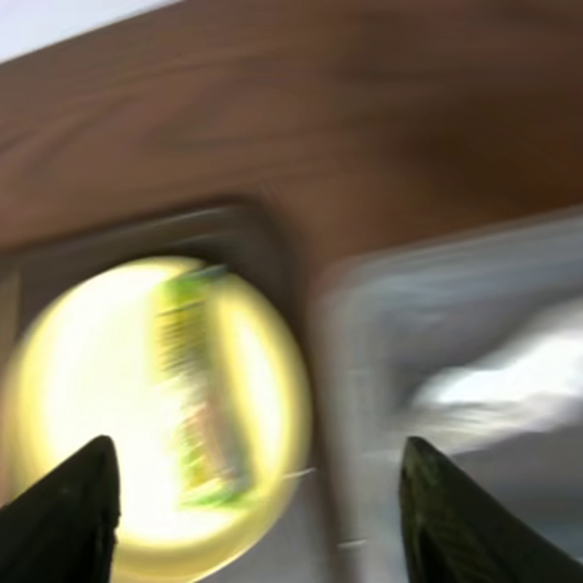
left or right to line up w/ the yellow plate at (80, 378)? left
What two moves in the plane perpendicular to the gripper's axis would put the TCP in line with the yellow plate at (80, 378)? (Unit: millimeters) left: 113 millimeters; down: 122 millimeters
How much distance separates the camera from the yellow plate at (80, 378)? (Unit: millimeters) roughly 339 millimeters
